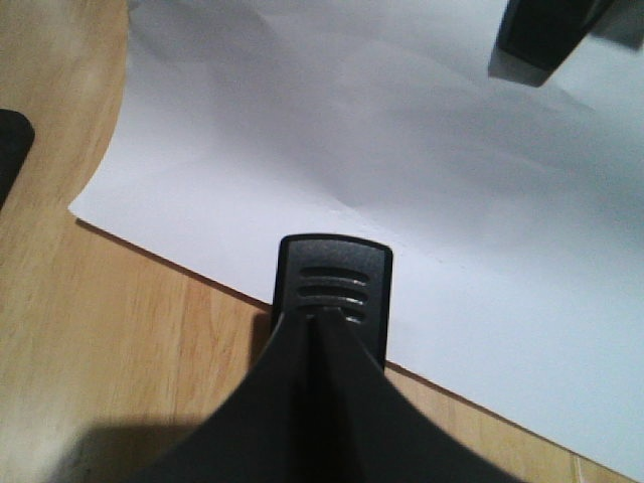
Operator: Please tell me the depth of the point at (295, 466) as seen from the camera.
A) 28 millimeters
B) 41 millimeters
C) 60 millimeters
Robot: C
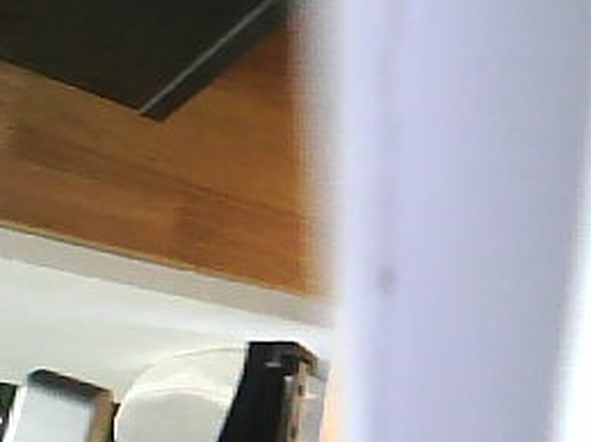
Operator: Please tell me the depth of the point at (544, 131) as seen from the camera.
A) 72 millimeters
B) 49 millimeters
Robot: B
